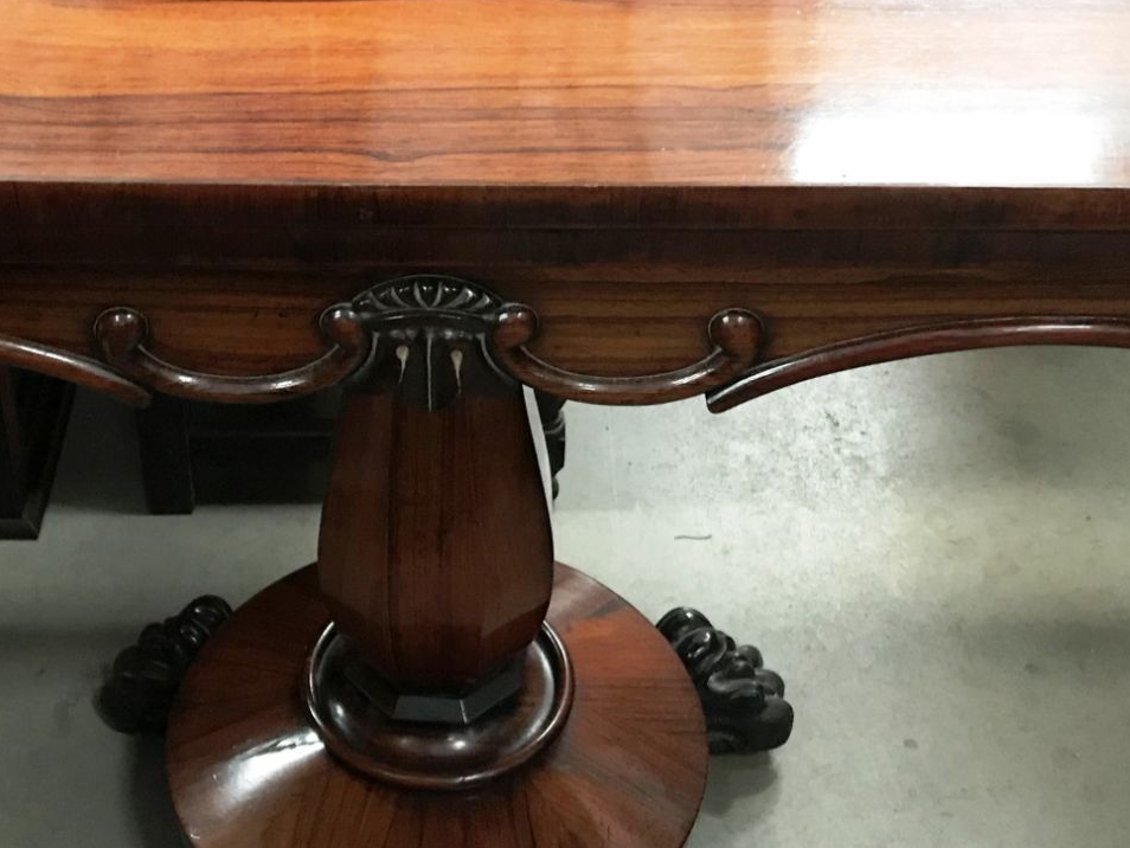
Depth to the rectangular table top at pixel (429, 8), please.
[a] 0.91 metres
[b] 1.35 metres
[c] 2.02 metres
[b] 1.35 metres
If you stretched a string from the circular pedestal base at pixel (441, 843) straight to the dark furniture leg at pixel (438, 744), how long would it be?
[a] 0.07 metres
[b] 0.13 metres
[a] 0.07 metres
